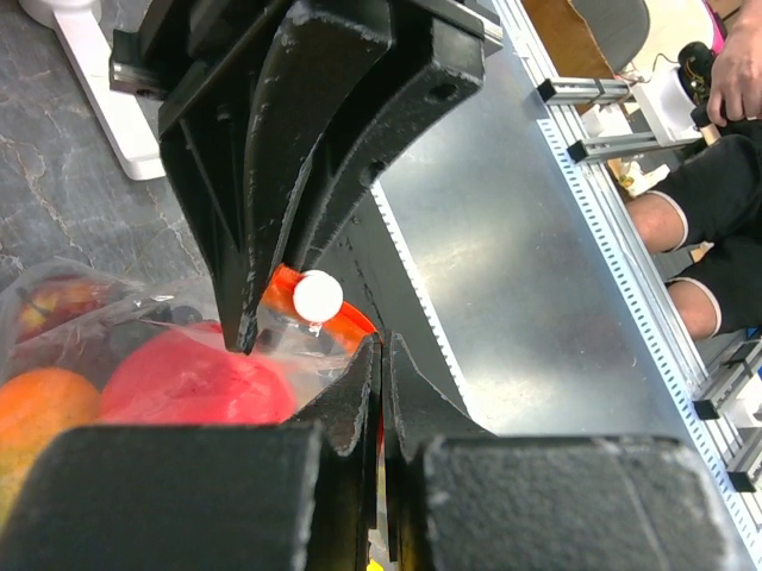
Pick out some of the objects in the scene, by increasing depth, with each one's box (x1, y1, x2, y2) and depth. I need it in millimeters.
white plastic stand: [19, 0, 164, 181], 373 mm
white plastic stand: [632, 65, 701, 146], 854 mm
cardboard box: [523, 0, 613, 79], 1131 mm

